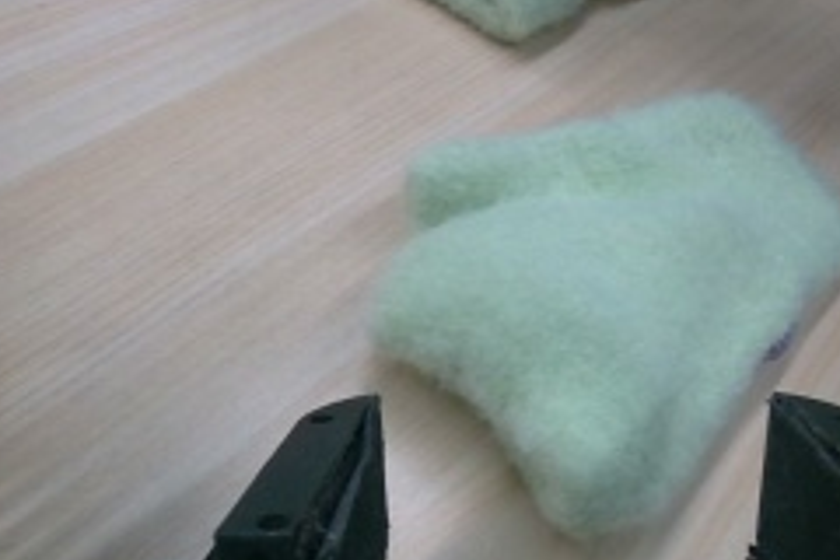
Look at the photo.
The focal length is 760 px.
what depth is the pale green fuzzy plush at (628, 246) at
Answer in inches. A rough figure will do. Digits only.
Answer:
5
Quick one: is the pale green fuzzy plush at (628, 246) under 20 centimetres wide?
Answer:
Yes.
